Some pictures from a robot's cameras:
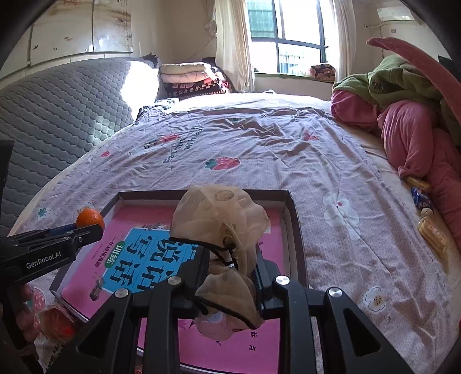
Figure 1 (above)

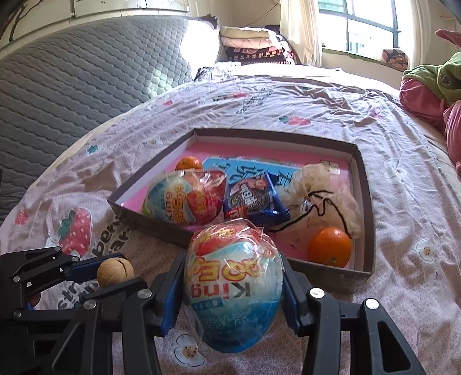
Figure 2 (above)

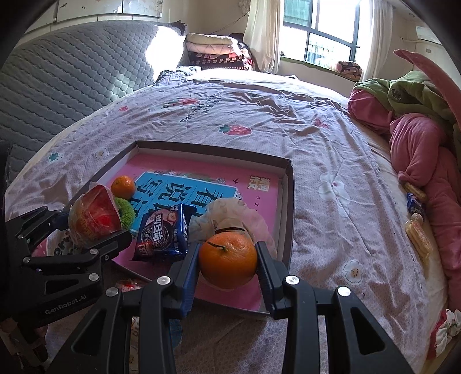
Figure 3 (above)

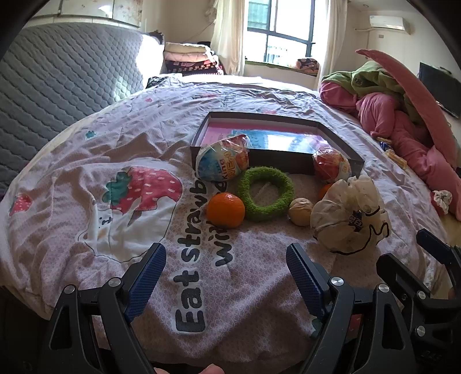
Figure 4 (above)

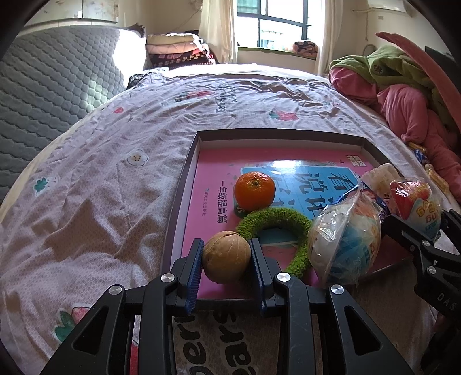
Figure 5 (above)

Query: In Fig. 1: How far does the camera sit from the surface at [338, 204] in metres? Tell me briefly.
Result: I'd say 0.248m.
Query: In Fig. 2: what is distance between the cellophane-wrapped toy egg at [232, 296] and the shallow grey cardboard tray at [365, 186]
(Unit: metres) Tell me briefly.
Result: Around 0.198m.
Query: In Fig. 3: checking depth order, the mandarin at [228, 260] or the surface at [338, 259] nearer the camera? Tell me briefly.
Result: The mandarin at [228, 260], by the look of it.
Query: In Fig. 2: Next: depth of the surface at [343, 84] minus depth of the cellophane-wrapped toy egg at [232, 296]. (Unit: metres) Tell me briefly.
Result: Something like 0.611m.
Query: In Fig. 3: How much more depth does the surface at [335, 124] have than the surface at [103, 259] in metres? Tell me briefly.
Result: The surface at [335, 124] sits 0.358m further back.
